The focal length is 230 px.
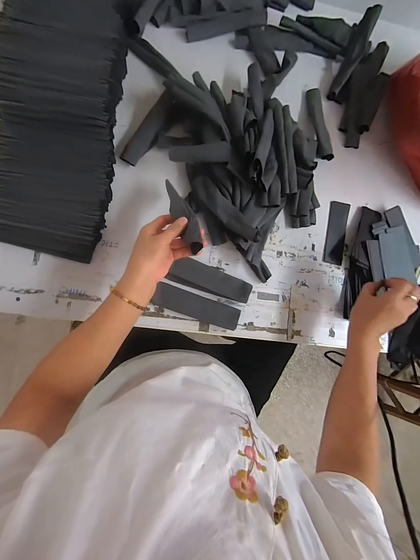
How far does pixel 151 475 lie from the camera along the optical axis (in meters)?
0.198

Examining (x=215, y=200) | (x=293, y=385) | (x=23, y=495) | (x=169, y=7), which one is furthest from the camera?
(x=293, y=385)

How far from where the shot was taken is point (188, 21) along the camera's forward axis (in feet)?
1.720

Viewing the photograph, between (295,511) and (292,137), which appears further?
(292,137)

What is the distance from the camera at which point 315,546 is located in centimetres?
20.3

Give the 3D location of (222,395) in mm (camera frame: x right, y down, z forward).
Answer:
(19, 175, 355)

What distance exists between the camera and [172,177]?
51.7 cm

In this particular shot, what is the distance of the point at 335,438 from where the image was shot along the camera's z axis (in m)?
0.387

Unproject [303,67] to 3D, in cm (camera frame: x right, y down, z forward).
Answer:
(23.5, -53.1, 58.4)

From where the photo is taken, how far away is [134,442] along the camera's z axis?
0.218 m

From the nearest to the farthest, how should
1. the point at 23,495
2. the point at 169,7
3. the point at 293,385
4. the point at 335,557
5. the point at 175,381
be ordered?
the point at 23,495 → the point at 335,557 → the point at 175,381 → the point at 169,7 → the point at 293,385

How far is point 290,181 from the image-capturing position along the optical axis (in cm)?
47.9

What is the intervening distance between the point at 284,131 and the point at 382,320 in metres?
0.415

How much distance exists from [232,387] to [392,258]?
466 mm

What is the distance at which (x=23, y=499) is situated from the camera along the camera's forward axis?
171mm

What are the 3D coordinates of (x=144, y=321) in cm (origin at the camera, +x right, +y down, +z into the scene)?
(-13.4, 8.5, 47.5)

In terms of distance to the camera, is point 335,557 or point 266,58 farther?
point 266,58

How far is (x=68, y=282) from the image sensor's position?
460mm

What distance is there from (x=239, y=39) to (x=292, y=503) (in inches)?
33.40

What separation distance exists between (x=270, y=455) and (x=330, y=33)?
846 mm

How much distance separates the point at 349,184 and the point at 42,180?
688mm

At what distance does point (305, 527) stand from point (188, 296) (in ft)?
1.176

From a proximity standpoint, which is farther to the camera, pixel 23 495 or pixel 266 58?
pixel 266 58
